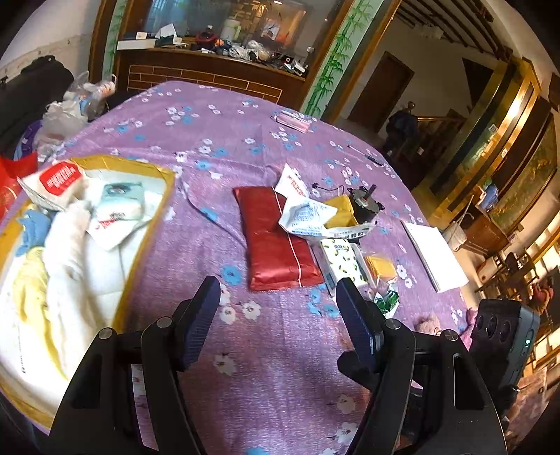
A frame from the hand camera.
Input: What's the depth of the spot at pixel x=108, y=209 in this frame?
Options: 9.1 cm | 16.6 cm | 5.0 cm
Output: 16.6 cm
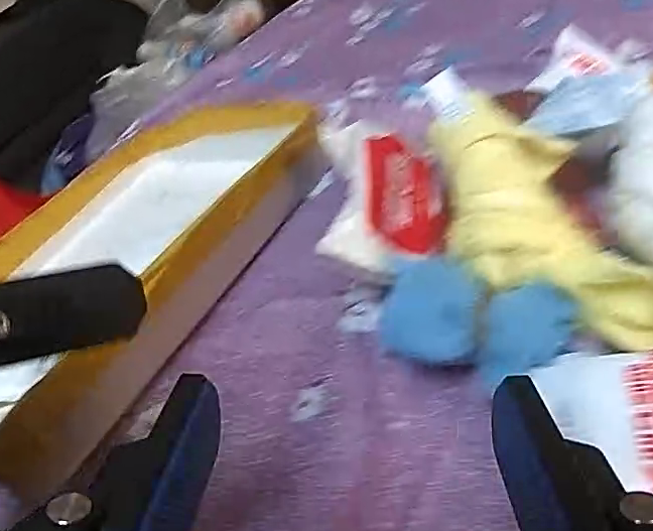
Input: What's the depth of the spot at pixel x=459, y=128 in this frame?
Options: 25.0 cm | 12.5 cm | 17.7 cm | 35.3 cm
Output: 25.0 cm
